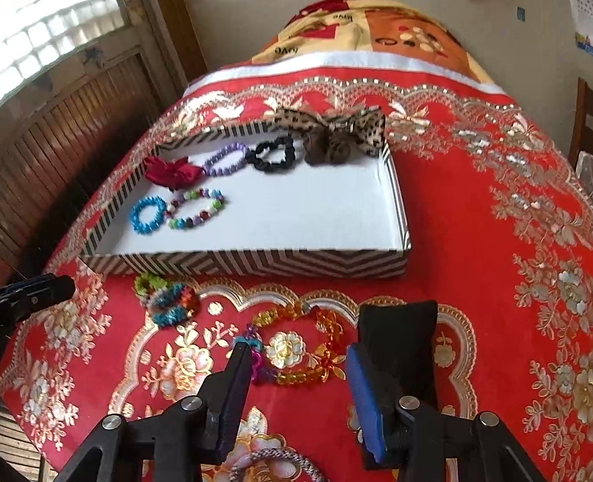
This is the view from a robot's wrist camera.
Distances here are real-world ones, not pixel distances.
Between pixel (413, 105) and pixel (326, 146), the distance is 224 millimetres.
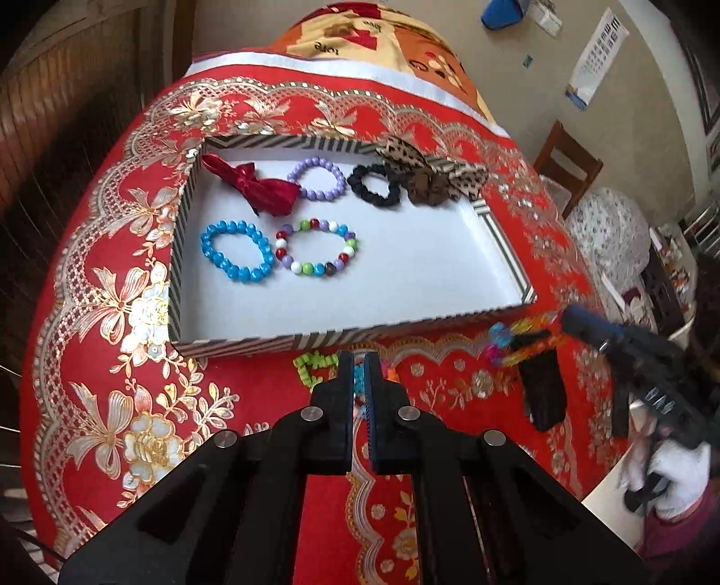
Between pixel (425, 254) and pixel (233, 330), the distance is 197 millimetres.
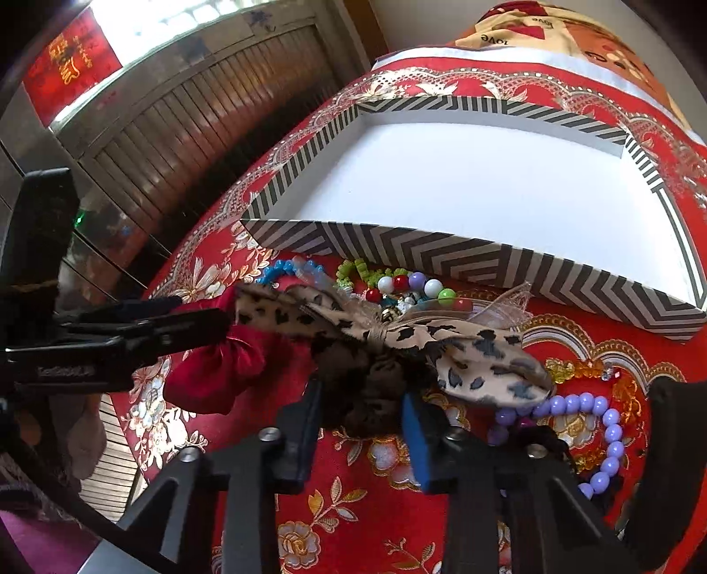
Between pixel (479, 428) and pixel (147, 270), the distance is 502 millimetres.
